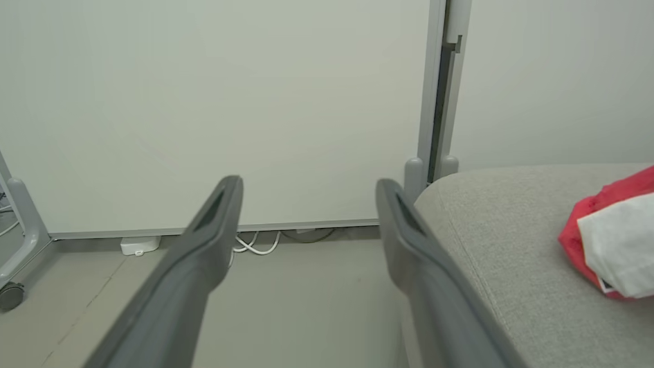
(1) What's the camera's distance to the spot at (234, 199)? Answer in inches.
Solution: ~3.7 in
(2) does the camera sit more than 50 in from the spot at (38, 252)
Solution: No
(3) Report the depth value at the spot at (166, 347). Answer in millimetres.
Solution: ~60 mm
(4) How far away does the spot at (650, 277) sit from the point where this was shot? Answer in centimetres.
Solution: ~22.7 cm
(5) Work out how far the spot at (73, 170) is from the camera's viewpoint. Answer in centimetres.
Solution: ~76.0 cm
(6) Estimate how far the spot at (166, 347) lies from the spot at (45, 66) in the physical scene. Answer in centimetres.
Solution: ~84.6 cm
